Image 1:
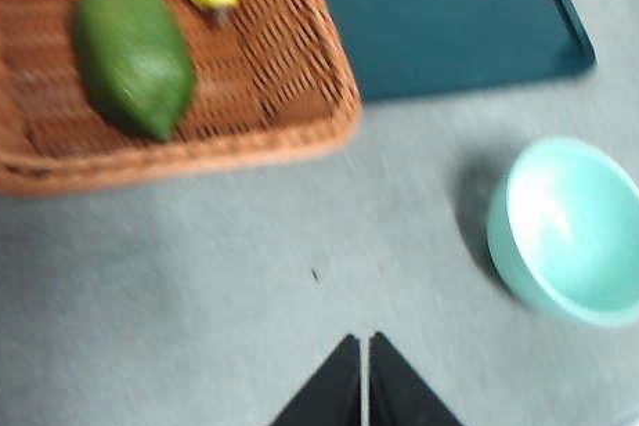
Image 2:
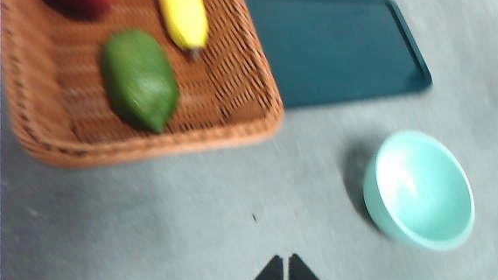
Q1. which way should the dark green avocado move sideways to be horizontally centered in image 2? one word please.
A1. Right.

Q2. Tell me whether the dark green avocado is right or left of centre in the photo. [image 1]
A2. Left.

